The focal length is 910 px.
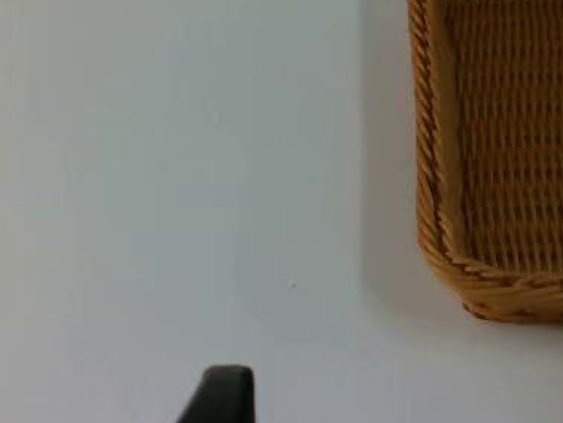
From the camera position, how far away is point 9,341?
45.6cm

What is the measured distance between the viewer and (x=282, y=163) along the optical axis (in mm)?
523

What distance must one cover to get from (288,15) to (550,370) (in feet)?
0.96

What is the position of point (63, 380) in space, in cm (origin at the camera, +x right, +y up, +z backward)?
(-10.4, -8.1, -44.2)

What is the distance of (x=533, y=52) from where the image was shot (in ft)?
1.83

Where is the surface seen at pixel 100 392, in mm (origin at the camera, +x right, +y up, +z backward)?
(-86, -86, -438)

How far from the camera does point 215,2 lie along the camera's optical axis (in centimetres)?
61.6

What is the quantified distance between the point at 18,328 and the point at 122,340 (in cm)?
5.4

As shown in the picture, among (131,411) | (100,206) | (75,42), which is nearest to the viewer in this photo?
(131,411)

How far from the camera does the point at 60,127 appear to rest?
546 millimetres

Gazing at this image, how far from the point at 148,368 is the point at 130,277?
0.179 feet

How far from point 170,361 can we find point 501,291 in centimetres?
16.2

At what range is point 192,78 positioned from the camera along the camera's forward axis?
1.868ft

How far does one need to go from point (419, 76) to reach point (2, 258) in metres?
0.24

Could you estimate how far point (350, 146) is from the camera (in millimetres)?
530

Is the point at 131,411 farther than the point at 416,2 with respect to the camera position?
No

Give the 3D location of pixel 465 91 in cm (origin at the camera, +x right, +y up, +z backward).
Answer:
(10.9, 7.1, -54.1)

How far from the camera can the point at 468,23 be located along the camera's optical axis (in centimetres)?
58.0

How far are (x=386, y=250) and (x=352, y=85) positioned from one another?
0.414 ft

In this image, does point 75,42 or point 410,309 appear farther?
point 75,42

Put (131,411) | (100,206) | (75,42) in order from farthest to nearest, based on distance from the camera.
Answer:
(75,42) > (100,206) > (131,411)

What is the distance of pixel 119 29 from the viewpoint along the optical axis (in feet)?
1.97
